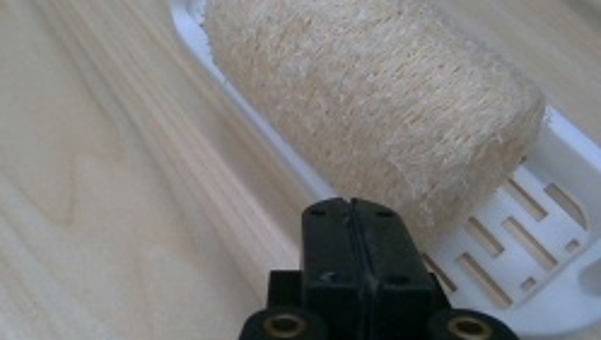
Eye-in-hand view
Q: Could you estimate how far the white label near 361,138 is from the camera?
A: not visible
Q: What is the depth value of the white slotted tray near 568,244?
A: 14.2 centimeters
